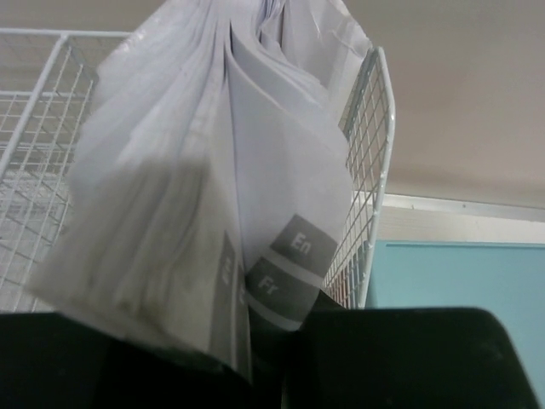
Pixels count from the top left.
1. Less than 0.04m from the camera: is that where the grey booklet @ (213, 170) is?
No.
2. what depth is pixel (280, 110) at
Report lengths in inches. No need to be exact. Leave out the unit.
3
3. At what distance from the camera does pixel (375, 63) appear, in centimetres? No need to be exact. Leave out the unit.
18
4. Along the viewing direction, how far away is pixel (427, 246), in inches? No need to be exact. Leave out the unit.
10
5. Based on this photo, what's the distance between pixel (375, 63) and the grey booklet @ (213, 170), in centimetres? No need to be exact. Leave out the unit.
15
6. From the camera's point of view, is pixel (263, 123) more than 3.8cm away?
Yes.
